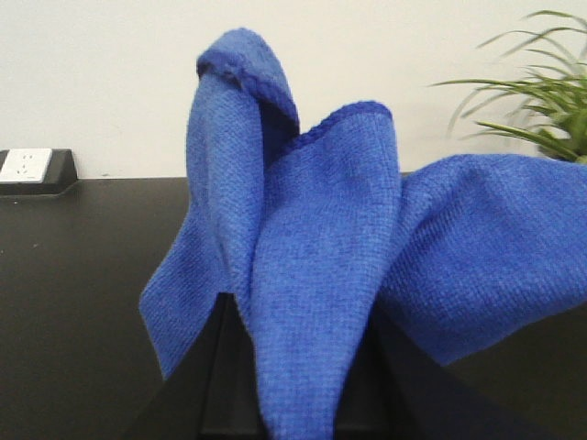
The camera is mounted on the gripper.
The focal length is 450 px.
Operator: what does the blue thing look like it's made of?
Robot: soft fabric
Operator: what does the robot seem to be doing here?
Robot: holding up a blue cloth
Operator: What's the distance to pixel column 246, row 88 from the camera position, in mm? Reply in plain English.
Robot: It's 115 millimeters away.
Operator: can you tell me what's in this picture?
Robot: a bunched-up blue cloth is held by a dark gripper over a dark table, with a pale wall, a white outlet box and a leafy green plant behind it.
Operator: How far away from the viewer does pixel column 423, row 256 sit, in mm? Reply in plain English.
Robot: 115 millimeters, roughly.
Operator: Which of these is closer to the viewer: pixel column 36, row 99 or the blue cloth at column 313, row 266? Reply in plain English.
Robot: The blue cloth at column 313, row 266, I think.
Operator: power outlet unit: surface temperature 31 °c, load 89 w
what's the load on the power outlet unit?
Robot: the load on the power outlet unit is 89 w.
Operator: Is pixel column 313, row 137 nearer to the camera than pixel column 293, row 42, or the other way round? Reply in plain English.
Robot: Closer: pixel column 313, row 137
